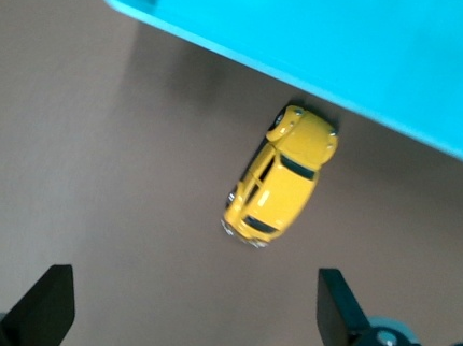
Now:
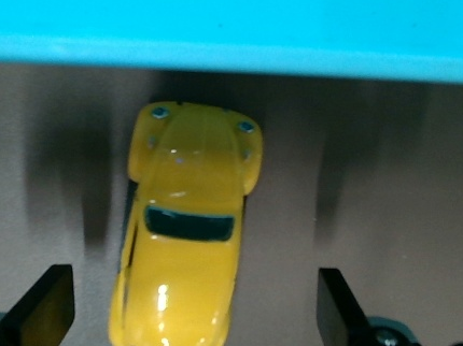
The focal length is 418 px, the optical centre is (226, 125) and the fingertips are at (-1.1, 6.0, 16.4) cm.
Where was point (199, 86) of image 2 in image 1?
[315, 103]
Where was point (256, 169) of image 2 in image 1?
[330, 154]
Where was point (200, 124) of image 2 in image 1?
[313, 124]
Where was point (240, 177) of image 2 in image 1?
[322, 155]
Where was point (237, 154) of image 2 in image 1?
[325, 144]
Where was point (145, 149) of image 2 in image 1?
[288, 128]
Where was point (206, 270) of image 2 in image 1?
[298, 189]
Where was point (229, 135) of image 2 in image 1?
[324, 134]
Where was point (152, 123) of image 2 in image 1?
[293, 116]
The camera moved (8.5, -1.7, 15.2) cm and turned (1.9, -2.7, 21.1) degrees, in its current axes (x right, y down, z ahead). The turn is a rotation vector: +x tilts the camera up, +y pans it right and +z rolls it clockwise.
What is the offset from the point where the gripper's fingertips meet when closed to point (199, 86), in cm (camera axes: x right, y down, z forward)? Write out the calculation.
Match in image 1: (315, 103)
Lens distortion: small
Corrected for the turn = (315, 103) rotated by (-1.9, 2.7, -21.1) degrees = (324, 82)
Parallax in x = 324 − 199 = 125 px
Pixels from centre = 324 − 226 = 98 px
Depth = (focal length × move right − pixels from centre × move ahead) ÷ parallax = (418 × 8.5 − 98 × 15.2) ÷ 125 = (3553 − 1489.6) ÷ 125 = 2063.4 ÷ 125 = 16.5 cm
Right of the camera = (x − centre x) × depth ÷ focal length = (199 − 226) × 16.5 ÷ 418 = -1.1 cm
Down from the camera = (y − centre y) × depth ÷ focal length = (86 − 125) × 16.5 ÷ 418 = -1.5 cm
From the fingertips = (right, down, depth) − fingertips = (-1.1, -1.5, 16.5) − (-1.1, 6.0, 16.4) = (0.0, -7.5, 0.1) cm
Would the fingertips close on that exact spot? no
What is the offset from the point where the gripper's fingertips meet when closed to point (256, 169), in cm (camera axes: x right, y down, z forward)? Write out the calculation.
Match in image 1: (330, 154)
Lens distortion: small
Corrected for the turn = (330, 154) rotated by (-1.9, 2.7, -21.1) degrees = (357, 124)
Parallax in x = 357 − 256 = 101 px
Pixels from centre = 357 − 226 = 131 px
Depth = (focal length × move right − pixels from centre × move ahead) ÷ parallax = (418 × 8.5 − 131 × 15.2) ÷ 101 = (3553 − 1991.2) ÷ 101 = 1561.8 ÷ 101 = 15.5 cm
Right of the camera = (x − centre x) × depth ÷ focal length = (256 − 226) × 15.5 ÷ 418 = 1.1 cm
Down from the camera = (y − centre y) × depth ÷ focal length = (169 − 125) × 15.5 ÷ 418 = 1.6 cm
From the fingertips = (right, down, depth) − fingertips = (1.1, 1.6, 15.5) − (-1.1, 6.0, 16.4) = (2.2, -4.4, -0.9) cm
Would the fingertips close on that exact spot? no
